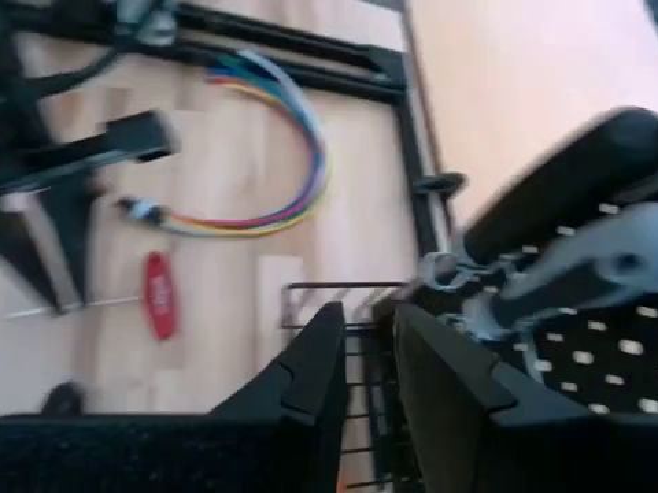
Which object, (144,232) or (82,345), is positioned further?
(144,232)

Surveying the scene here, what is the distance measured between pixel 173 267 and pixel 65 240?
0.147 m

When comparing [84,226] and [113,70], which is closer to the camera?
[84,226]

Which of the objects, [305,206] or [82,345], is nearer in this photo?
[82,345]

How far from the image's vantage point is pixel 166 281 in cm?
38.0

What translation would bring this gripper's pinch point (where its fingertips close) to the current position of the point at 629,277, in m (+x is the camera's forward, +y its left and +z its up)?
(0.035, -0.088, 0.009)

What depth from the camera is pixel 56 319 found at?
13.82 inches

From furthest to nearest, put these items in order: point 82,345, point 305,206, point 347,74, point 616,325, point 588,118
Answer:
1. point 588,118
2. point 347,74
3. point 305,206
4. point 82,345
5. point 616,325

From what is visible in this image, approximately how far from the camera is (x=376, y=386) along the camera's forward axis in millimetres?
391

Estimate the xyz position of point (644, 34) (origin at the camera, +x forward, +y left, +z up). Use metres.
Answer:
(1.007, -0.726, 0.487)

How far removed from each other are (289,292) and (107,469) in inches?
15.67

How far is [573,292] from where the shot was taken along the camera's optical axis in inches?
6.43

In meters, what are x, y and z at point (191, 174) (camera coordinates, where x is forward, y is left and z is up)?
(0.443, 0.138, 0.072)

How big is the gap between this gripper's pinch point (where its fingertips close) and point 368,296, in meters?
0.356

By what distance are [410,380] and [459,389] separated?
0.090 ft

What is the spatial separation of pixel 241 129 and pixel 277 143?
0.041m

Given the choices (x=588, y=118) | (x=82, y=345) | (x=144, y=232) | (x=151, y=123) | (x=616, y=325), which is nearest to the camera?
(x=616, y=325)

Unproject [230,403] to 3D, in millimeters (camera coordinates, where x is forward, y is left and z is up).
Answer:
(61, 14, -22)

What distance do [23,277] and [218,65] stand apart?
0.334m

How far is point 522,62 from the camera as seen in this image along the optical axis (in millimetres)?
763

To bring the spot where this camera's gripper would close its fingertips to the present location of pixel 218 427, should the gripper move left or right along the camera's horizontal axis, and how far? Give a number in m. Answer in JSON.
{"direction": "left", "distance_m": 0.020}

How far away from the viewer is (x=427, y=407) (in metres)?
0.084

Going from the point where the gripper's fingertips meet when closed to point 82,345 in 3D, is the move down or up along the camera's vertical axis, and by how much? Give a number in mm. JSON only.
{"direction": "down", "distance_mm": 60}

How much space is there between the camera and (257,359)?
39.5 cm

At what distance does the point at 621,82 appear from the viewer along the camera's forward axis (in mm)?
867

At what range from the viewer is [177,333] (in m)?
0.380

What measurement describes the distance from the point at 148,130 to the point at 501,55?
0.685 meters
